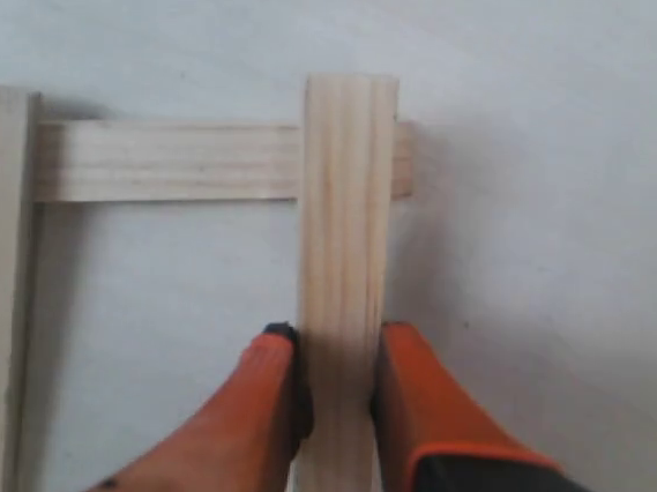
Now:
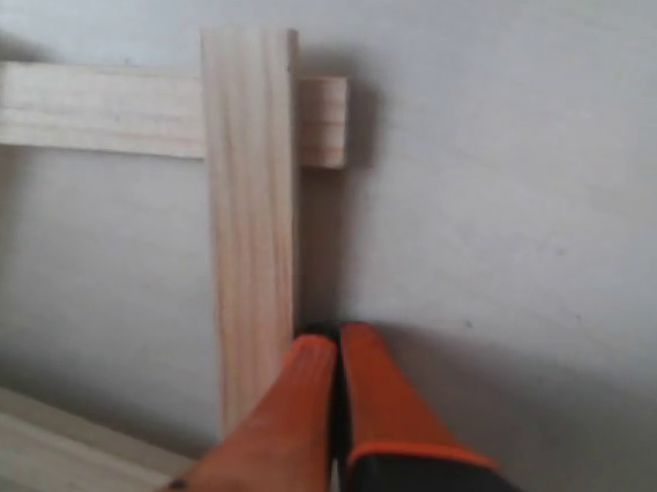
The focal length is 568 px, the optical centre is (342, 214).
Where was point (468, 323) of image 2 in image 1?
[461, 334]
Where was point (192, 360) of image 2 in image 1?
[213, 362]
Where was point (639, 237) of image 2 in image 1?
[593, 272]
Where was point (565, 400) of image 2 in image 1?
[527, 394]
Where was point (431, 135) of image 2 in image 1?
[450, 180]
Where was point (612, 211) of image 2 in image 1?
[577, 251]
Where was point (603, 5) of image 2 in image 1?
[589, 94]
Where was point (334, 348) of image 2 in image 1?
on the gripper
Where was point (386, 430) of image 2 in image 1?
on the gripper
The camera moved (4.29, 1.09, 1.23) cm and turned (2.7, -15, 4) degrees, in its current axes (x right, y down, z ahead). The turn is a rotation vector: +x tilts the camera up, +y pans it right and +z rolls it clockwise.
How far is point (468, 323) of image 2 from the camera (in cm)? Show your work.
In image 1: (461, 334)
Lens distortion: small
Without the rotation = (461, 334) rotated by (-2.7, 15, -4) degrees = (642, 361)
Parallax in x = 642 - 468 = 174 px
Pixels from centre = 642 - 342 = 300 px
Depth = (focal length · move right - pixels from centre · move ahead) / parallax = (568 · 4.29 - 300 · 1.23) / 174 = (2436.72 - 369) / 174 = 2067.72 / 174 = 11.9 cm
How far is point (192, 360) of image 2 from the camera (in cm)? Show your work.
In image 1: (213, 362)
Lens distortion: small
Without the rotation = (213, 362) rotated by (-2.7, 15, -4) degrees = (374, 391)
Parallax in x = 374 - 192 = 182 px
Pixels from centre = 374 - 342 = 32 px
Depth = (focal length · move right - pixels from centre · move ahead) / parallax = (568 · 4.29 - 32 · 1.23) / 182 = (2436.72 - 39.36) / 182 = 2397.36 / 182 = 13.2 cm
